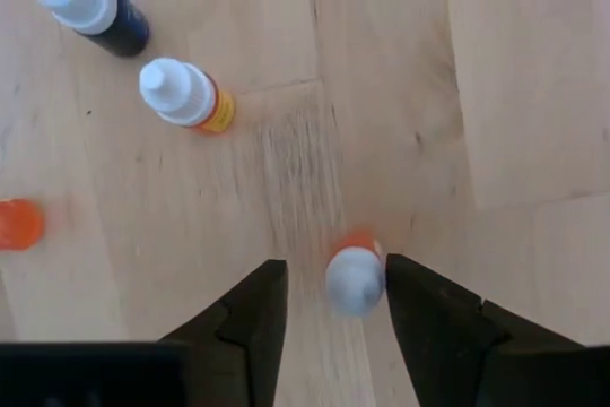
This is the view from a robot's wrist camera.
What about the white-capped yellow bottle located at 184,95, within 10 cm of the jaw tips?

yes

